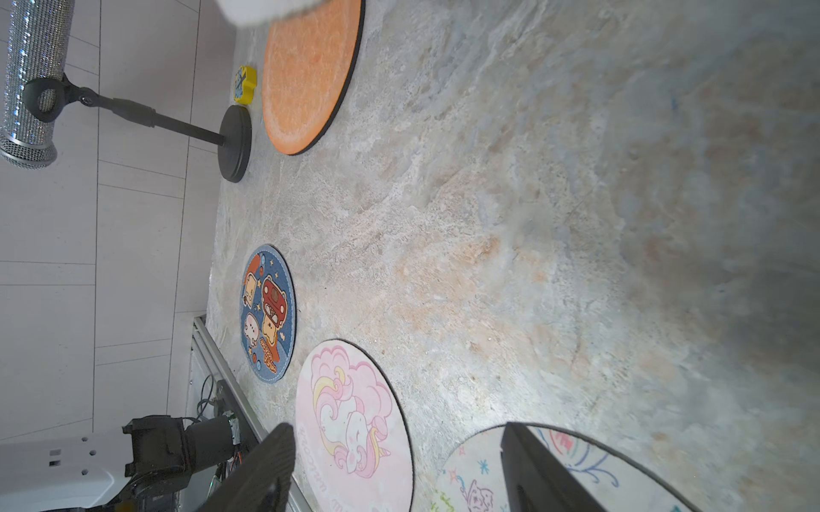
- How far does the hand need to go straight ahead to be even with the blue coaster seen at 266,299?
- 285 mm
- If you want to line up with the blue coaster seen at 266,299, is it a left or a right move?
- left
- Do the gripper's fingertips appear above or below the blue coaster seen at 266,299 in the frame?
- below
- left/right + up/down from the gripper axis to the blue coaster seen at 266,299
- left 194 mm; down 135 mm
